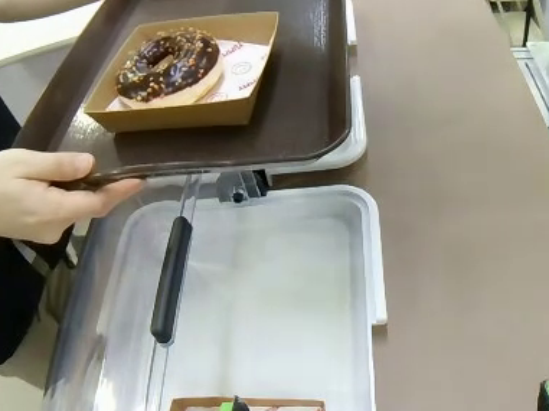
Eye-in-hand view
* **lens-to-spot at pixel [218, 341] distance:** 51.7 centimeters
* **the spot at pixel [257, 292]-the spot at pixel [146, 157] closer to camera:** the spot at pixel [146, 157]
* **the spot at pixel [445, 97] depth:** 70.8 centimeters
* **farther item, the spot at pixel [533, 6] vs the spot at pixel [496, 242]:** the spot at pixel [533, 6]
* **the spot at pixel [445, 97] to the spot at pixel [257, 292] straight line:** 39.4 centimeters
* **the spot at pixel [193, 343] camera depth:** 52.0 centimeters
